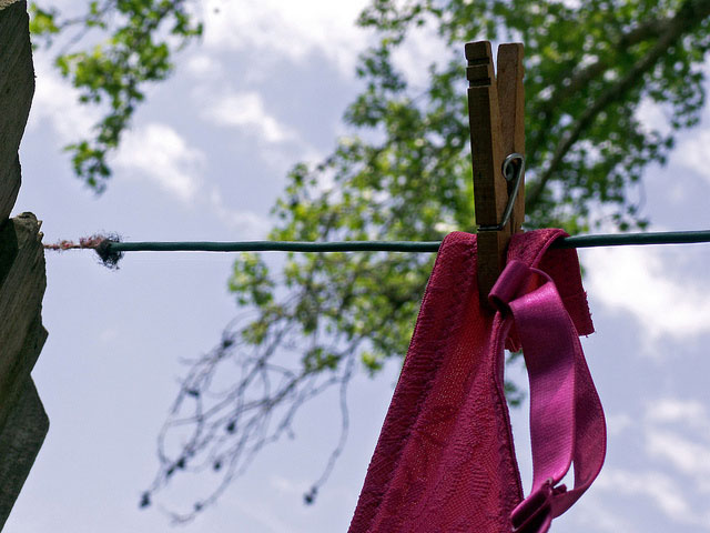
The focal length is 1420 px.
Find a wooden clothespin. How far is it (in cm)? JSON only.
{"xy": [497, 152], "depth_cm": 38.8}
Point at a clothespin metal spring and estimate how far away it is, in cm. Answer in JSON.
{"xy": [514, 178], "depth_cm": 39.8}
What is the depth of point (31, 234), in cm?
40.5
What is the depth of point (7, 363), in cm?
40.2
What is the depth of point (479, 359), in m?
0.392
